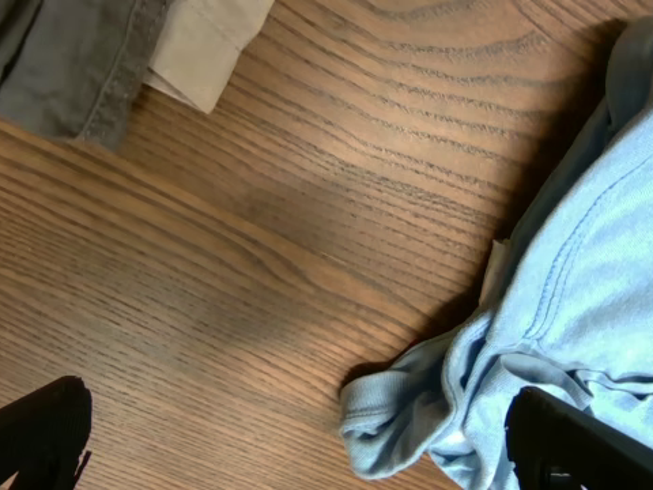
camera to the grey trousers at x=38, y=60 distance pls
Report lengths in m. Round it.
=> 0.12
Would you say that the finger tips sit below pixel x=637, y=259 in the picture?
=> yes
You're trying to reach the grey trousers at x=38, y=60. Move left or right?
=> left
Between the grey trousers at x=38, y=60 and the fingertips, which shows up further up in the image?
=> the grey trousers at x=38, y=60
